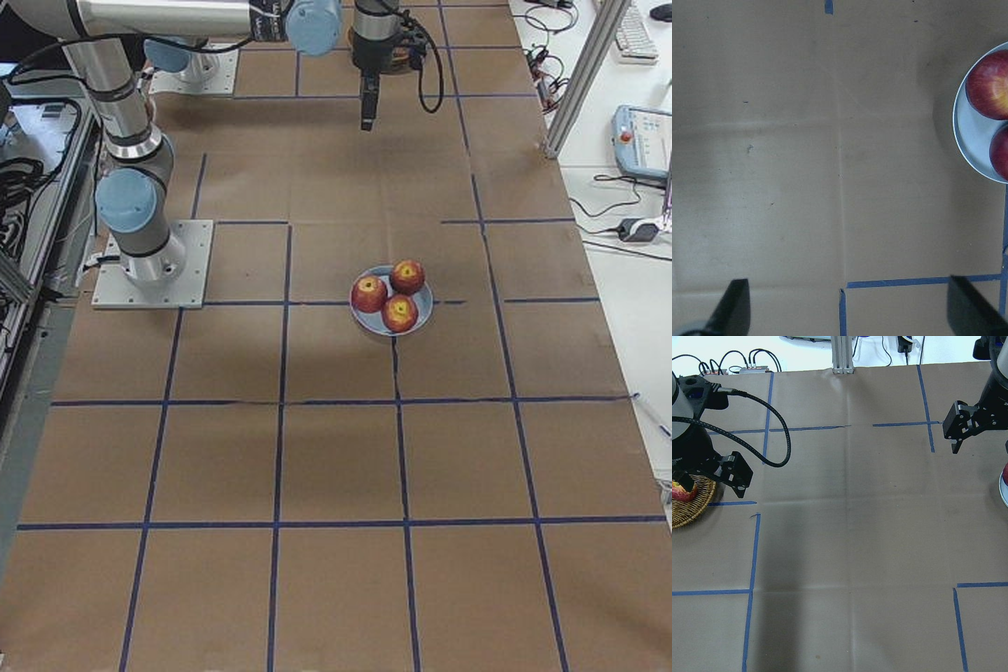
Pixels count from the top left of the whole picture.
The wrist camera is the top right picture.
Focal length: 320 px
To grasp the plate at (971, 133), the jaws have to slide right.
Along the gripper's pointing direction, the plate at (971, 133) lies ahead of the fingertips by 278 millimetres.
